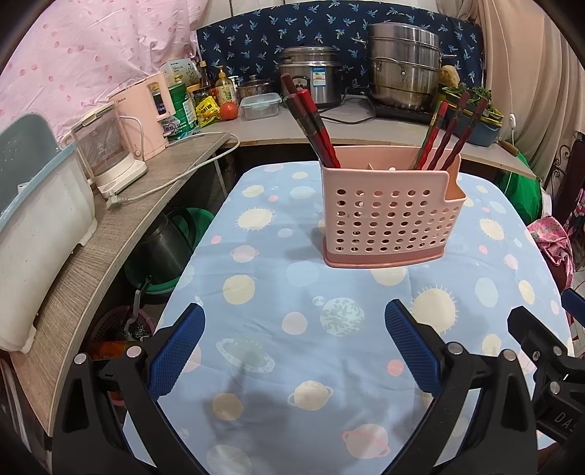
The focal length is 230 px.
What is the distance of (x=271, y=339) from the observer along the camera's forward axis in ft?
0.78

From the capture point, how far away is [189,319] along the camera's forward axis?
0.09 meters

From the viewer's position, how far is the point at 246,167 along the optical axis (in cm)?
75.2

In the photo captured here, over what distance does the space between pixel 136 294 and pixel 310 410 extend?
462mm

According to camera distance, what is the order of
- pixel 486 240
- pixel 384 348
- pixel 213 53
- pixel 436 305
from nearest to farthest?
pixel 384 348 < pixel 436 305 < pixel 486 240 < pixel 213 53

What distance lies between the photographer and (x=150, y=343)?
0.07 meters

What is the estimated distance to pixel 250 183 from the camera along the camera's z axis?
1.596 feet

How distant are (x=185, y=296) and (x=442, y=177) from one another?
0.36 m

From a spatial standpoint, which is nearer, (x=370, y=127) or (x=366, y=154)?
(x=366, y=154)

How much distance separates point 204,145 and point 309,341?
20.70 inches

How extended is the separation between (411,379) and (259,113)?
0.83 m

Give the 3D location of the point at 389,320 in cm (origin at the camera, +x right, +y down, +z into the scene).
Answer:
(5.0, 4.3, 10.3)

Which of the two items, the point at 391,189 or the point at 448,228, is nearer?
the point at 391,189

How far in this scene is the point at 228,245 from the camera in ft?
1.16

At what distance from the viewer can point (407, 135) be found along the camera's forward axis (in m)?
0.55

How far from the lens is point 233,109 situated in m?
0.75

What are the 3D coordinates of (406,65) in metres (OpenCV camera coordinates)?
(0.360, -0.544, 0.487)

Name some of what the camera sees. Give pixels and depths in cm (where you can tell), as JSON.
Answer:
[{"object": "pink dotted sheet", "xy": [91, 48]}, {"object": "pale blue planet-print cloth", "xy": [329, 365], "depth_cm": 20.9}, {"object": "wood-grain shelf", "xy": [110, 234], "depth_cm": 30.6}]
